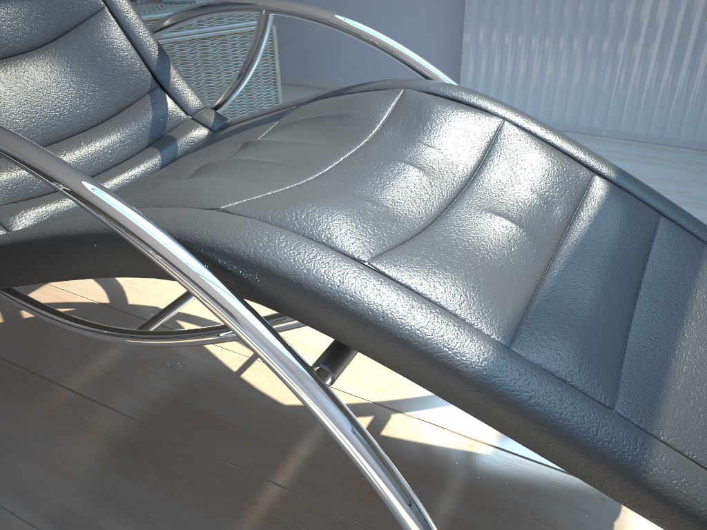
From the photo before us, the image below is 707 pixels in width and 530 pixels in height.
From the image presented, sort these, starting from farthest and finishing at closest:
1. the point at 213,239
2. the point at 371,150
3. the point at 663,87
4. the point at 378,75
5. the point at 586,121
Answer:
the point at 378,75
the point at 586,121
the point at 663,87
the point at 371,150
the point at 213,239

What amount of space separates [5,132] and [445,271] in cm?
53

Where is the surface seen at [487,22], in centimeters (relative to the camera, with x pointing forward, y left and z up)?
(241, -53, 95)

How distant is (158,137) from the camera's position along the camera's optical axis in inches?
54.4

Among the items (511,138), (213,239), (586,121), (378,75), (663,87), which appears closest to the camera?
(213,239)

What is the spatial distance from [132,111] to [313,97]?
0.42 meters

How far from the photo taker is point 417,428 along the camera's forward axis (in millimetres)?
1157

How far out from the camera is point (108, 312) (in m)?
1.50

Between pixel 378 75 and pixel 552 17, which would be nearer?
pixel 552 17

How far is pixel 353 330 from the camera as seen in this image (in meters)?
0.64

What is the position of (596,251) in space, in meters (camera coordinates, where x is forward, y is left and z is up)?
(0.89, -0.35, 0.02)

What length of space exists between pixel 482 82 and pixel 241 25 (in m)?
1.00

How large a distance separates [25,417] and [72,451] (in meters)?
0.15

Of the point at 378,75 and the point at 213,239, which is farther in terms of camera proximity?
the point at 378,75

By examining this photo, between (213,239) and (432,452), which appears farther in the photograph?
(432,452)

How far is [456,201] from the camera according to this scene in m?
0.91

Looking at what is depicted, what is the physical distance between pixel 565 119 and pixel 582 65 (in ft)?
0.70

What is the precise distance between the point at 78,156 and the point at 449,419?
0.91 metres

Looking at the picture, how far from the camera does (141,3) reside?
7.60 feet

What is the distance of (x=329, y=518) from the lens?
1000mm

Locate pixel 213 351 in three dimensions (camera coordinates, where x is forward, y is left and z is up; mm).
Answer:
(1364, 311, -193)

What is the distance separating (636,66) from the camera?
7.32 feet

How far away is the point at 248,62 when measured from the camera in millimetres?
1404
